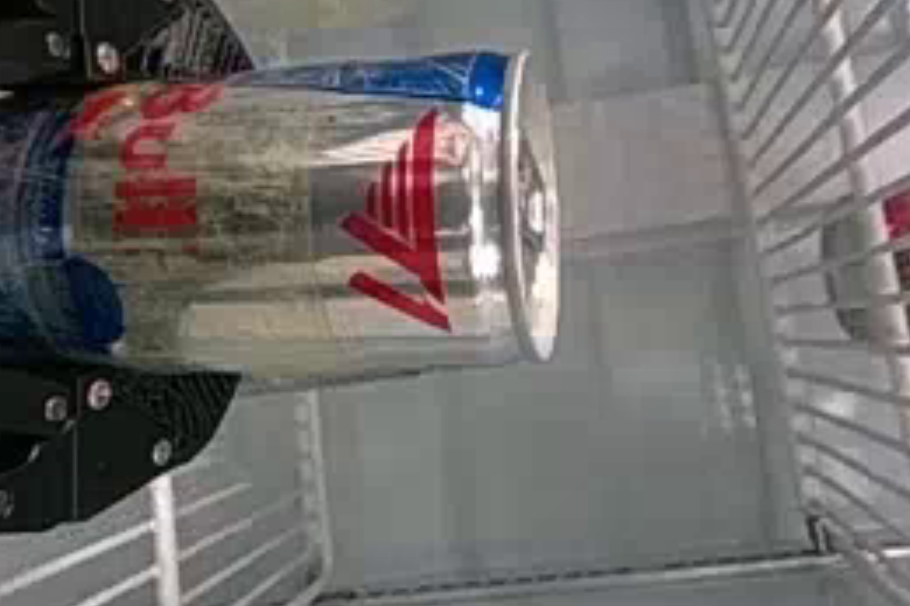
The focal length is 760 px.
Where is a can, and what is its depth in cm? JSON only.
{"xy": [274, 225], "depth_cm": 12.0}
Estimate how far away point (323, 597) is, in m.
0.432
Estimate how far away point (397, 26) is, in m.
0.512
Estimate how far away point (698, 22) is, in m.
0.476
